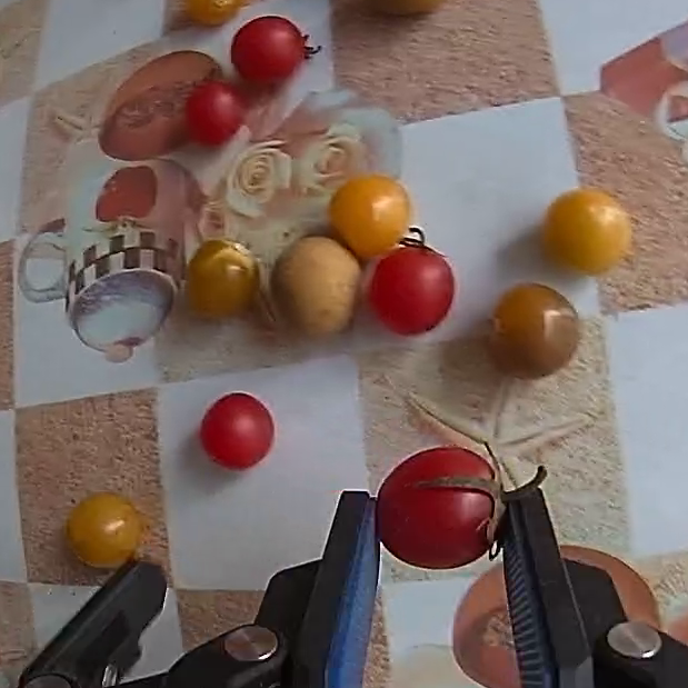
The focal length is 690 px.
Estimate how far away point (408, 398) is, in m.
0.18
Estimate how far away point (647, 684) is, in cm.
6.7
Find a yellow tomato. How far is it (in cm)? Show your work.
Position in the image: (370, 207)
Edges: (337, 234), (406, 192)
Span in the image = √((406 - 337)² + (234 - 192)²) = 81 px
True span ≈ 2.1 cm
Distance = focal length · true span / span in the image = 690 · 2.1 / 81 = 17.9 cm
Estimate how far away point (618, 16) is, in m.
0.18
